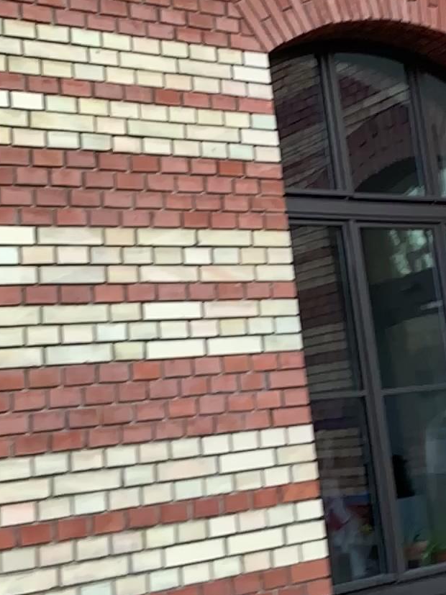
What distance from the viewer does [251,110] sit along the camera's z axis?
4628 millimetres

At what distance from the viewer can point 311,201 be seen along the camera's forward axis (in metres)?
4.77

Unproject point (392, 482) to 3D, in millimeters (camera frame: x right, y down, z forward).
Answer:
(728, 791, 4996)

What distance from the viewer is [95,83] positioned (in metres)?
4.25

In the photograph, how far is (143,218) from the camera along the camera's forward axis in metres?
4.27

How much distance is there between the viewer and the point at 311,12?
4.82 metres

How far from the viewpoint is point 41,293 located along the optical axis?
3999 mm

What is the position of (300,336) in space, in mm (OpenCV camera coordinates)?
(312, 157, 4649)

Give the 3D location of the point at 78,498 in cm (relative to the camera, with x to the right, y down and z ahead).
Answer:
(-48, 67, 397)

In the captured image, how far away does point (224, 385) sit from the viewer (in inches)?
171

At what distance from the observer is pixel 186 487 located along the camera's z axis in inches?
164

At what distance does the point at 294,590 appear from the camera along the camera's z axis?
4344mm
